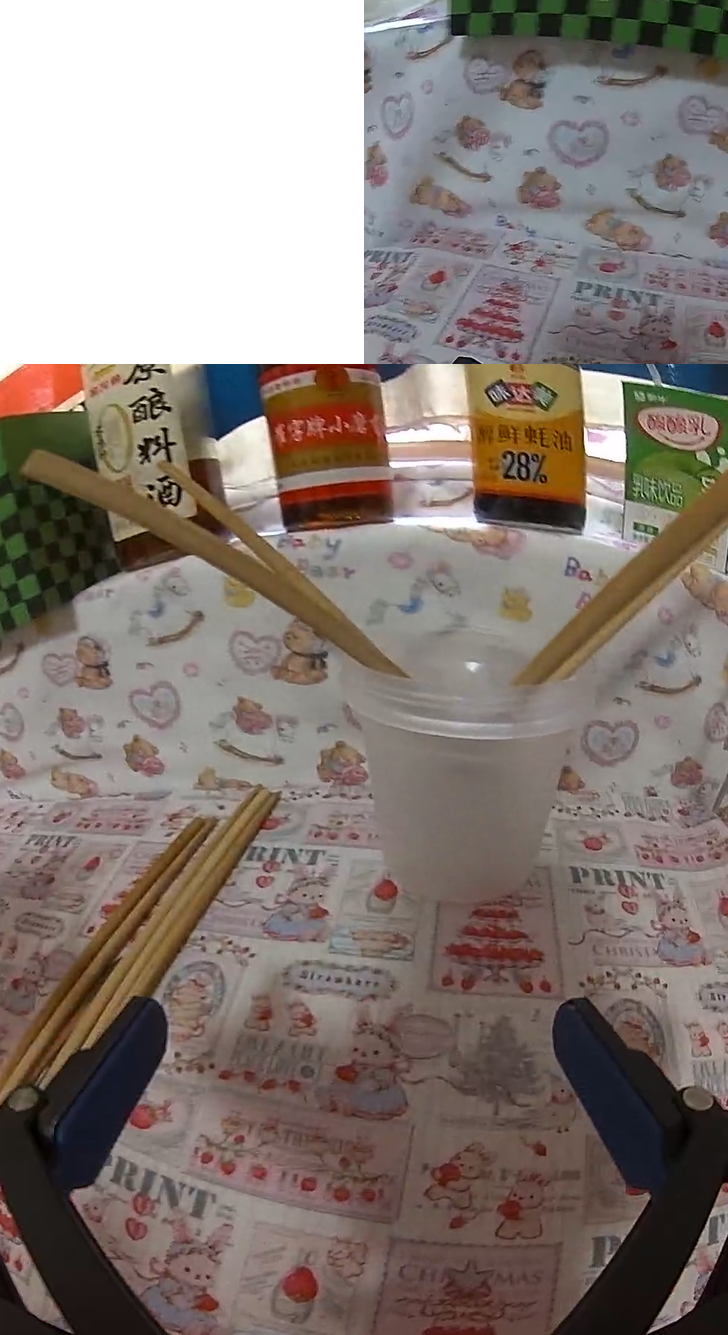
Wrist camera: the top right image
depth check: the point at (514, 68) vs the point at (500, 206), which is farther point at (500, 206)
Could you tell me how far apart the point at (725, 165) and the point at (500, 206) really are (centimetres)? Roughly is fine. 15
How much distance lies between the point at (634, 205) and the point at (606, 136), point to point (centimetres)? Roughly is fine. 5
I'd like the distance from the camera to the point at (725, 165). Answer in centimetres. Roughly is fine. 23
